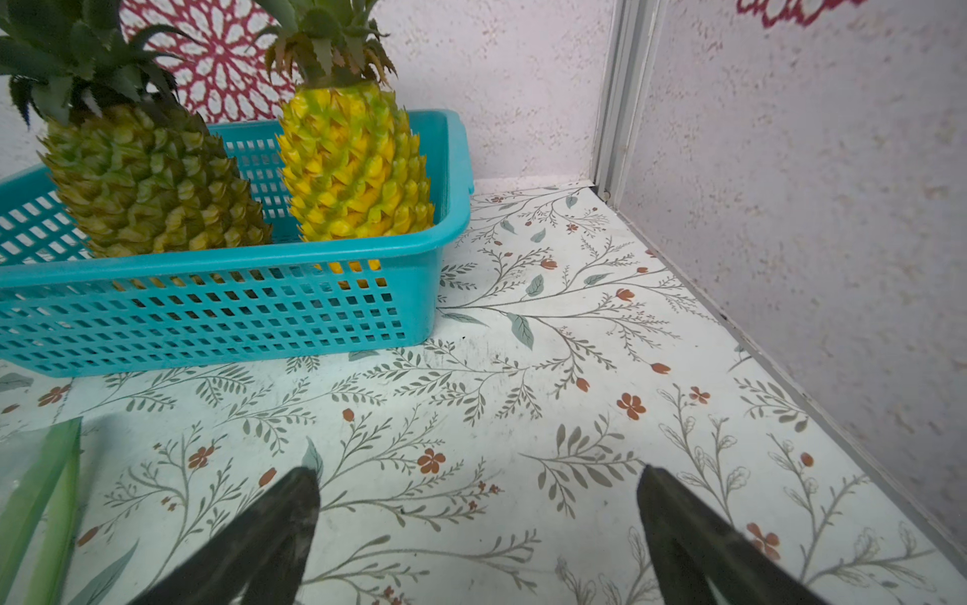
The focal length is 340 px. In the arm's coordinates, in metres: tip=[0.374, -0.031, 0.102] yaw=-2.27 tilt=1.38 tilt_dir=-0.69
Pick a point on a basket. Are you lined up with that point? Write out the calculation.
Basket: at (208, 313)
Where the gripper would land if lowered vertically: (493, 592)
Offset right in the image ≈ -0.172 m
Offset up in the image ≈ 0.114 m
Image right, in the arm's axes = (cos(yaw), sin(yaw)) = (cos(-2.27), sin(-2.27)) = (-0.644, -0.765)
Image up, in the arm's axes = (-sin(yaw), cos(yaw)) = (0.765, -0.644)
Move = offset right × image right + offset up × image up = -0.172 × (-0.644, -0.765) + 0.114 × (0.765, -0.644) = (0.198, 0.058) m
Target = tip + move = (0.374, -0.031) + (0.198, 0.058) = (0.572, 0.027) m
Length of the move = √(0.198² + 0.058²) = 0.206 m
Lined up (within 0.02 m)? 0.206 ≥ 0.02, so no
